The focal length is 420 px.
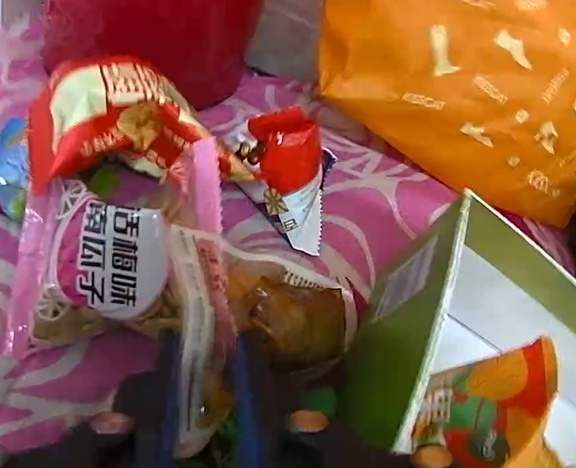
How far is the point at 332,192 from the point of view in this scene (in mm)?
220

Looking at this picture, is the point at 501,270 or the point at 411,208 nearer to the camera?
the point at 501,270

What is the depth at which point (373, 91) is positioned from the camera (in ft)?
0.64

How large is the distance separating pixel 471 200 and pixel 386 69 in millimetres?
77

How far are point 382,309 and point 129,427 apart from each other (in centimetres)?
11.9

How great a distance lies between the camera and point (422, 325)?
123 mm

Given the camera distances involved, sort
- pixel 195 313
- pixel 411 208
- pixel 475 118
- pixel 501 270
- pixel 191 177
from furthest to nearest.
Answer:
1. pixel 411 208
2. pixel 475 118
3. pixel 501 270
4. pixel 191 177
5. pixel 195 313

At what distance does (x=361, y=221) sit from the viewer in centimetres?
21.5

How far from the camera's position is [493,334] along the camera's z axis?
0.20m

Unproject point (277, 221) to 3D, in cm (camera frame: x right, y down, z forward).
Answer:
(-0.5, -0.6, 18.8)

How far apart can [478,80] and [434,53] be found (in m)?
0.03

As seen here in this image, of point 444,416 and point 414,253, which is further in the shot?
point 414,253

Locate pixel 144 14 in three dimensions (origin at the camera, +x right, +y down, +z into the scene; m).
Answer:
(-0.069, -0.113, 0.183)

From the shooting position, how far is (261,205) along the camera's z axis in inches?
7.54

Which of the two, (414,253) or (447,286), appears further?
(414,253)

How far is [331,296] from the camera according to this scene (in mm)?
161

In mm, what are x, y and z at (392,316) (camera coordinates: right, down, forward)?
(40, 31, 153)

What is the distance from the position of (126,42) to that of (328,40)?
0.10 m

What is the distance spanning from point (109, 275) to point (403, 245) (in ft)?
0.50

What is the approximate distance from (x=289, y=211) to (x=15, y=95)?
0.525 feet

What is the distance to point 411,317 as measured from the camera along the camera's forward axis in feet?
0.44

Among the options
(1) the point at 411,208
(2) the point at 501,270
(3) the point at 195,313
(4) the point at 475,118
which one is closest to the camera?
(3) the point at 195,313

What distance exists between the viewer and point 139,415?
0.08 meters
